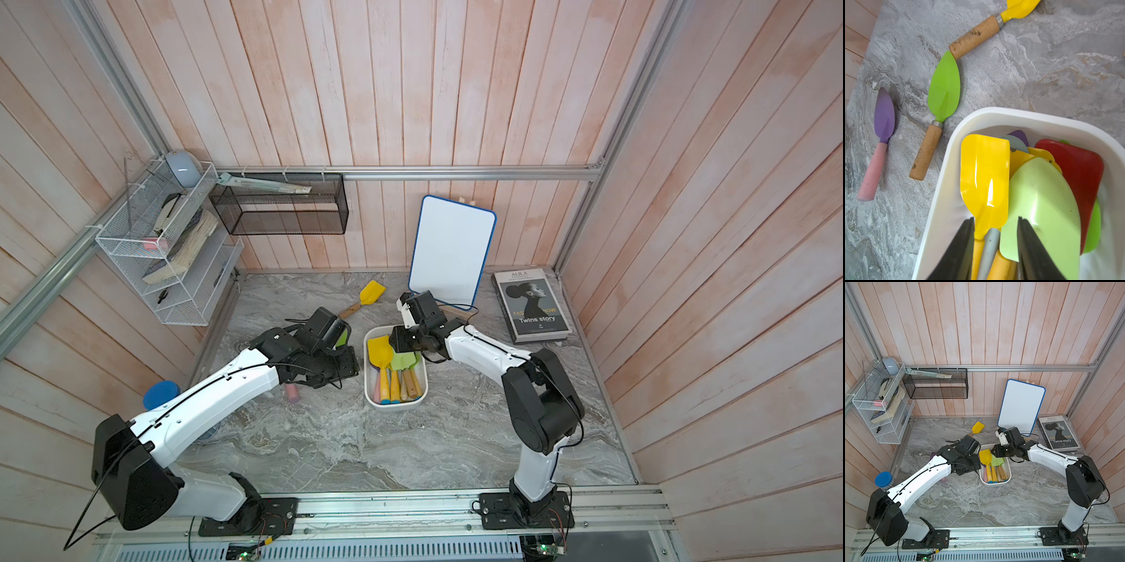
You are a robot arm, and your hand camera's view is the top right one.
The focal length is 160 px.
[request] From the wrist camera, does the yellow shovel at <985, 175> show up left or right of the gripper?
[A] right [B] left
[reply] [B] left
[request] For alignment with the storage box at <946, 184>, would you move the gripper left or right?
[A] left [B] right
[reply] [A] left
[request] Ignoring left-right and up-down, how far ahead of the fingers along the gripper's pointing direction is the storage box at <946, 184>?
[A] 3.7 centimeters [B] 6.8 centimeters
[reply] [B] 6.8 centimeters
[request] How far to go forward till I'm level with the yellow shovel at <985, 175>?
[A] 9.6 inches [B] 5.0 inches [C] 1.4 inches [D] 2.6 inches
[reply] [D] 2.6 inches
